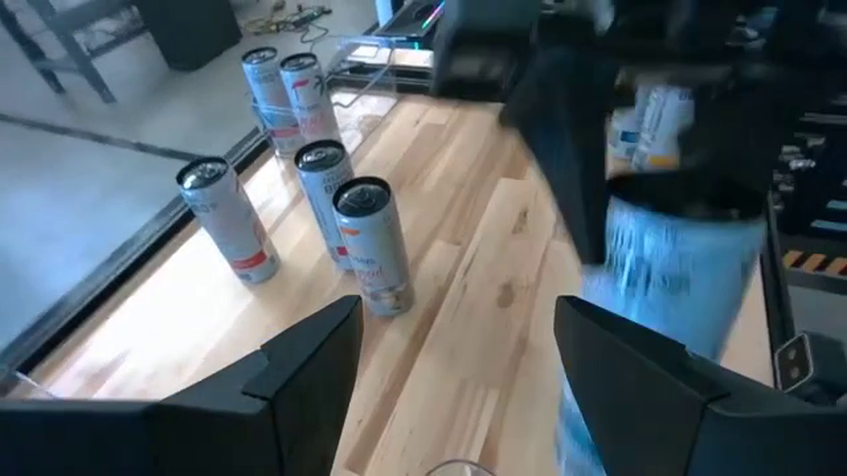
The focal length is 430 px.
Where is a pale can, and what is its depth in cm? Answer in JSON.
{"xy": [271, 105], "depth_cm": 65.2}
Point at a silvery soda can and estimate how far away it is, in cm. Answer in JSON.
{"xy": [305, 78], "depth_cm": 59.9}
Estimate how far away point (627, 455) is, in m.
0.077
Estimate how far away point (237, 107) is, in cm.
286.7
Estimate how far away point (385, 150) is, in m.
0.706
